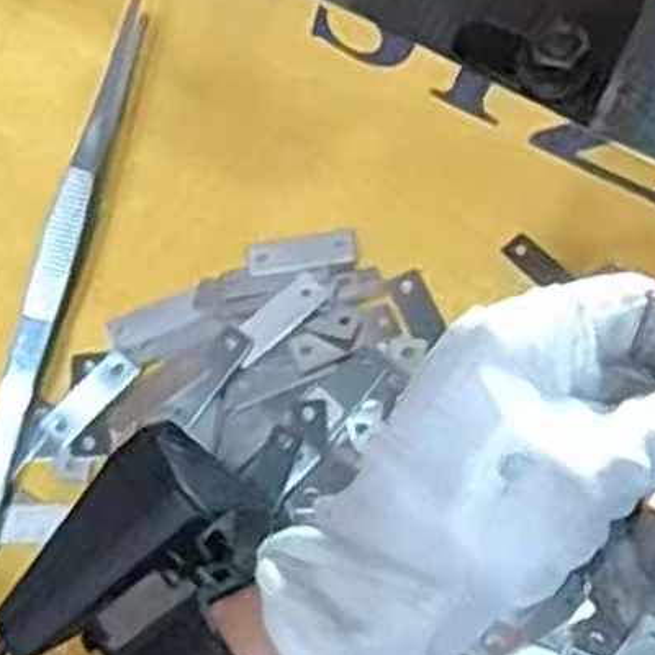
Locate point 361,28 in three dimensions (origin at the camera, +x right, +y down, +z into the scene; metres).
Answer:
(0.012, -0.099, 0.394)

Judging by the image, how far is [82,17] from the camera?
40.5 cm

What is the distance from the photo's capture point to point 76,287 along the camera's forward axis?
376 millimetres

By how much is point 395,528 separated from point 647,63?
20.0 centimetres

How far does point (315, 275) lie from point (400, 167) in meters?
0.05

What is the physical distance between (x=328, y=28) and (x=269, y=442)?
0.14 meters

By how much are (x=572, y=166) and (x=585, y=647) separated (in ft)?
0.51

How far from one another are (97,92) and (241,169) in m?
0.05

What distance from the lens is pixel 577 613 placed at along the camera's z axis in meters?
0.32

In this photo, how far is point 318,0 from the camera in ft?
1.31

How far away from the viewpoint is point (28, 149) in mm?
393

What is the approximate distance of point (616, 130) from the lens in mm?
374

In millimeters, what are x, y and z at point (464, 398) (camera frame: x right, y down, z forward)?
(32, 17, 263)

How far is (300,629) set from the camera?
253mm

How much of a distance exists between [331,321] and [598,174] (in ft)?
0.32

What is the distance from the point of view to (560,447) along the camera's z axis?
0.26 metres

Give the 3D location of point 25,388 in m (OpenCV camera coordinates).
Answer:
(-0.094, 0.020, 0.366)

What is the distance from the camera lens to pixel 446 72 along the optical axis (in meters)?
0.39
